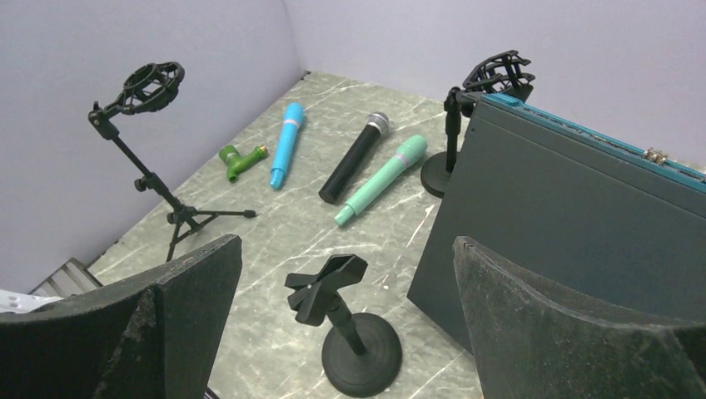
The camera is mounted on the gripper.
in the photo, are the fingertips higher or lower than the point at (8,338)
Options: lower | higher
higher
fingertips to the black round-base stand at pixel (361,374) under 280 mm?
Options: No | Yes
No
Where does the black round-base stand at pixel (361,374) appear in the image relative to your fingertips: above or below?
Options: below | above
below
